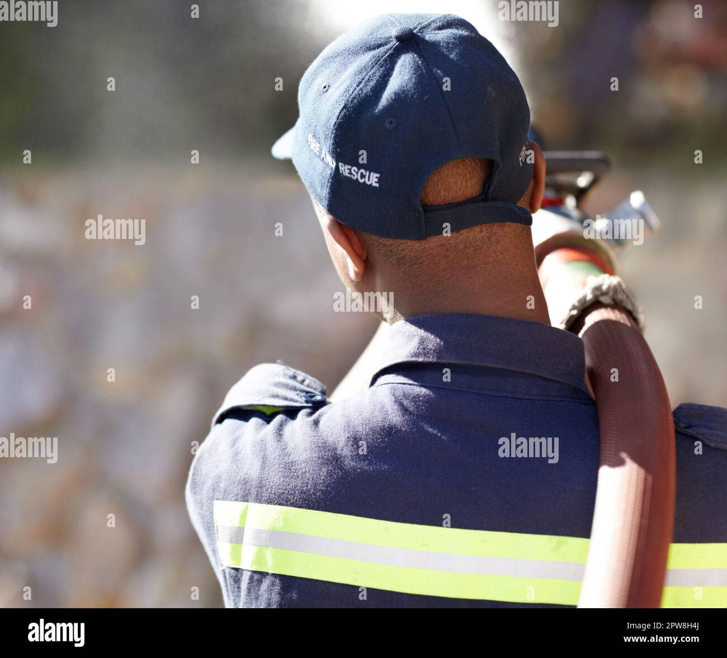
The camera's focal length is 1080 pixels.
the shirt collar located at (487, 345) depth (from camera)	86.2 cm
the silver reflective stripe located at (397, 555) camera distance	86.4 cm
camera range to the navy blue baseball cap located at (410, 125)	84.3 cm
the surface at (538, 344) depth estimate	86.9 cm
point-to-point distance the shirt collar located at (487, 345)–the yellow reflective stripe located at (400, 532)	16.4 cm
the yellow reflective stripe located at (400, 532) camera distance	86.0 cm
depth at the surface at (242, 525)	90.1 cm
